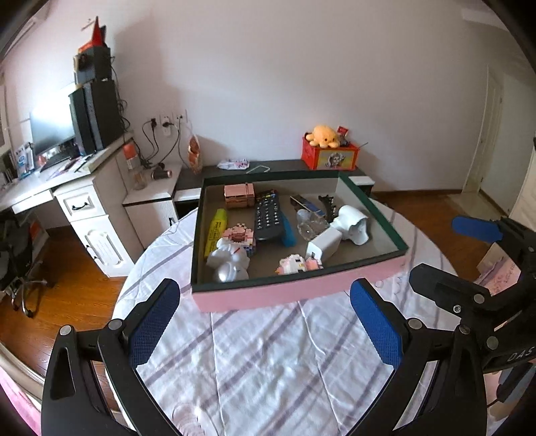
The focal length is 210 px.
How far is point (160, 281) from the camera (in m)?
0.253
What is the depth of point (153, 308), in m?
0.079
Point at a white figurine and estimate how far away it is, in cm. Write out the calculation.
Location: (229, 261)
Opposite edges: (206, 260), (249, 260)
Size in the image = 249 − 206 = 43 px
True size ≈ 5.3 cm
Distance = focal length × true size / size in the image = 210 × 5.3 / 43 = 25.9 cm
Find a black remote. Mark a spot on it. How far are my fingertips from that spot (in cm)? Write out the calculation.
Where the fingertips would meet: at (262, 274), depth ≈ 13.1 cm
Black remote: at (268, 217), depth ≈ 31.3 cm
Forward = object depth − fingertip depth = 31.3 − 13.1 = 18.2 cm
Right of the fingertips ≈ 0.9 cm
Down from the fingertips ≈ -4.0 cm
Straight-line distance = √(forward² + right² + down²) = √(18.2² + 0.9² + (-4.0)²) = 18.7 cm
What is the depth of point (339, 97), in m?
1.126
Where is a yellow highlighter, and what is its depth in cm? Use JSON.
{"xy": [218, 224], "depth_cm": 32.4}
